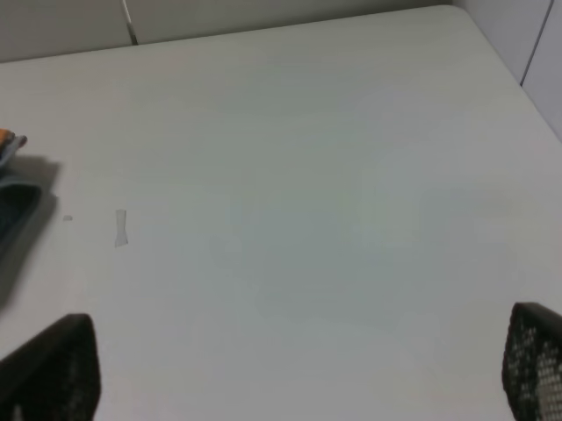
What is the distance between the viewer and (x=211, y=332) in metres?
0.405

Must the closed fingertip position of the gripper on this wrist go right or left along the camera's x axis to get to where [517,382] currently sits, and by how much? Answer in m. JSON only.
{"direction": "right", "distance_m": 0.052}

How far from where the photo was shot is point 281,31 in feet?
2.213

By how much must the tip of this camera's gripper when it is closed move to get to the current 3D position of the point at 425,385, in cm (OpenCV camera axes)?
(9.6, 9.0, 25.1)

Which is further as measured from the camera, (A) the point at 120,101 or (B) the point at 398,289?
(A) the point at 120,101

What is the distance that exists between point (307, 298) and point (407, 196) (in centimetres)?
14.2

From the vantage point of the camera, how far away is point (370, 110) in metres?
0.571

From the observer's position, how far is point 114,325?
413 mm

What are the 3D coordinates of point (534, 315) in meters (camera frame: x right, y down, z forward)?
(0.055, 0.023, 0.117)

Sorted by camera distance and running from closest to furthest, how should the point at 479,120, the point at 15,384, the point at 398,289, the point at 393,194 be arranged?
the point at 15,384 → the point at 398,289 → the point at 393,194 → the point at 479,120

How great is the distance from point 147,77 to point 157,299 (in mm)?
303

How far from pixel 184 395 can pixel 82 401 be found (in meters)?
0.275

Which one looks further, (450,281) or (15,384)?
(450,281)

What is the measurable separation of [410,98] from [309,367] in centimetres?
32.8

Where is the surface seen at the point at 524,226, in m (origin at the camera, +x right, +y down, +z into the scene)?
(0.206, 0.013, 0.460)

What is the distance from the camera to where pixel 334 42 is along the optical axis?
2.151 ft

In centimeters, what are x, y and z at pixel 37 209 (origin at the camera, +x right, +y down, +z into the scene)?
(-22.2, -0.2, 48.9)

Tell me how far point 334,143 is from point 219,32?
0.245m

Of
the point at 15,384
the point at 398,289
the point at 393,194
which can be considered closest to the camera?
the point at 15,384

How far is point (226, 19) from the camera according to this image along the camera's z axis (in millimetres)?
664

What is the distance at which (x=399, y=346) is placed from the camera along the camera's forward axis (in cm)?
39.1

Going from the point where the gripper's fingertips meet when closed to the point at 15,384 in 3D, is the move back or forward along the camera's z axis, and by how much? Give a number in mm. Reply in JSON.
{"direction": "back", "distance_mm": 32}

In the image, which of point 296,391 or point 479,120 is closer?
point 296,391

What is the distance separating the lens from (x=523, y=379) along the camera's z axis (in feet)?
0.398

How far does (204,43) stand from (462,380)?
488 mm

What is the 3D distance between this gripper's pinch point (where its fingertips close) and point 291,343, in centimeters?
28.5

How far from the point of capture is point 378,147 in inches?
20.97
